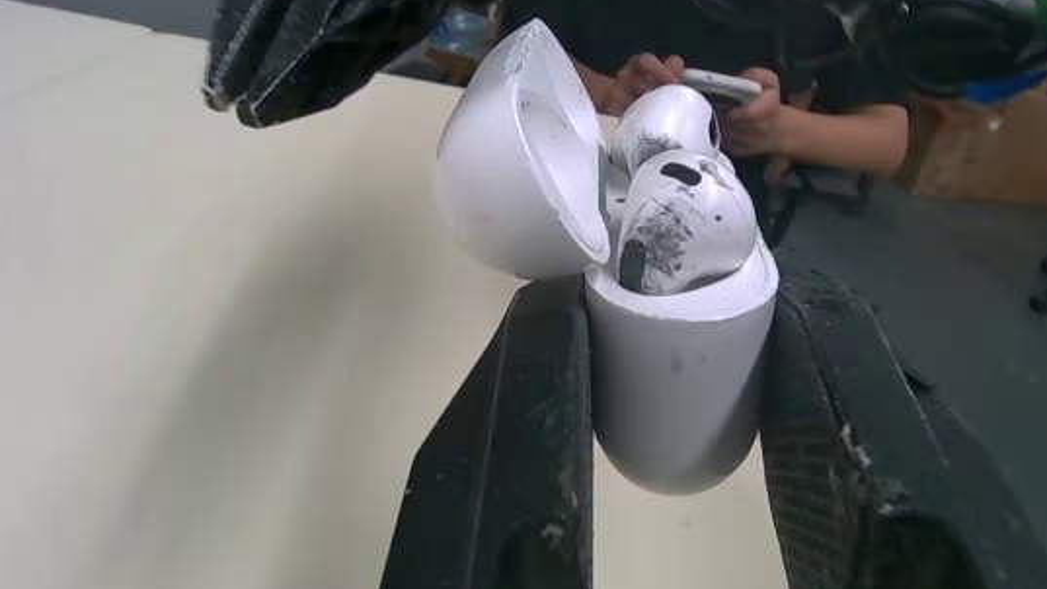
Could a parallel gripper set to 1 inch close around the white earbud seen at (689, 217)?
yes

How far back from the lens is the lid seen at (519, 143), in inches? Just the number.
3.1

